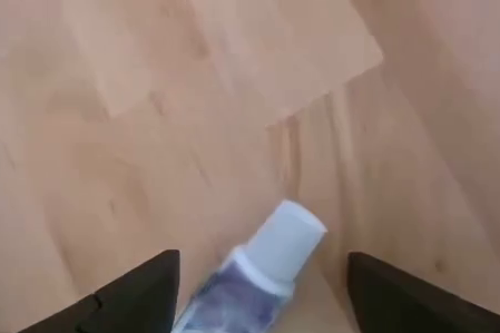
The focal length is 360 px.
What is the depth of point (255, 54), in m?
0.121
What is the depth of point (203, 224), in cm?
12.8
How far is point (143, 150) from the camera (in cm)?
13.6
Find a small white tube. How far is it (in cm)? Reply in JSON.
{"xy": [239, 291], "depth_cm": 10.6}
